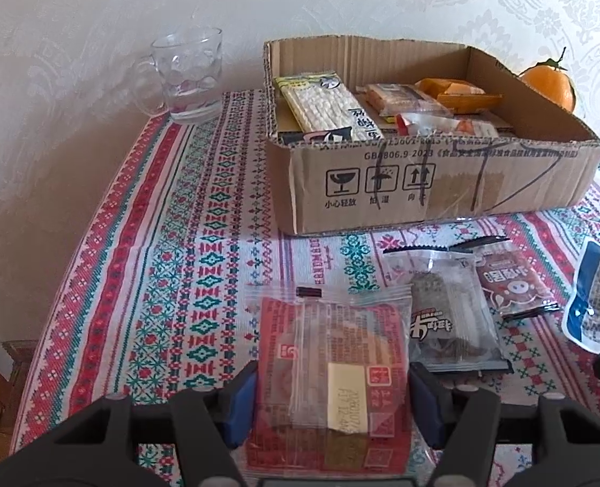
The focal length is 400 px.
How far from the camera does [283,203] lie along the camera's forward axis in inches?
9.67

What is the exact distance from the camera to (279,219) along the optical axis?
259 mm

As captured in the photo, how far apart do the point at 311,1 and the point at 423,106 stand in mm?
199

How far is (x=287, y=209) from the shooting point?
24.7 centimetres

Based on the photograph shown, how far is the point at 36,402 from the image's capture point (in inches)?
7.00

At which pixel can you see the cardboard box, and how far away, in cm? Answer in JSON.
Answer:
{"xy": [427, 184], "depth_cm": 24.4}

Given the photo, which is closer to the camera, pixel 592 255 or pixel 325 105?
pixel 592 255

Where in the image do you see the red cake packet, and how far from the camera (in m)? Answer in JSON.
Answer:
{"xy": [334, 377], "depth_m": 0.135}

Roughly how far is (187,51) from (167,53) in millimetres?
21

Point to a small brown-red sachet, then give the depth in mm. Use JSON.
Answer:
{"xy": [513, 283], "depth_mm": 219}

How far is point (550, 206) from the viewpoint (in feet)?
0.896

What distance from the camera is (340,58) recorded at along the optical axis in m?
0.416

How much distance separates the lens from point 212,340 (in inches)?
8.23

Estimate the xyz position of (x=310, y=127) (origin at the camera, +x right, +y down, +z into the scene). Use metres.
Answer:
(0.008, -0.098, 0.327)

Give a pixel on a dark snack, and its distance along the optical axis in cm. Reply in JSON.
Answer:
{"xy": [446, 326], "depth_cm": 18.4}

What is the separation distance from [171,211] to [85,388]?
0.504ft

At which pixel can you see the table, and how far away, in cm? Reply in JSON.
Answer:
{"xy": [165, 259], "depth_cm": 25.7}

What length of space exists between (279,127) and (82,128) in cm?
31.8

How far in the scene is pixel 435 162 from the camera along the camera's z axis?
232 millimetres

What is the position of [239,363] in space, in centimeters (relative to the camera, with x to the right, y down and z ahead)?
(-3.2, 6.1, 19.8)

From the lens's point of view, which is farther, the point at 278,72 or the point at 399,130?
the point at 278,72

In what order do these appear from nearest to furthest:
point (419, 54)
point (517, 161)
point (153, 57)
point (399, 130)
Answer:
1. point (517, 161)
2. point (399, 130)
3. point (153, 57)
4. point (419, 54)
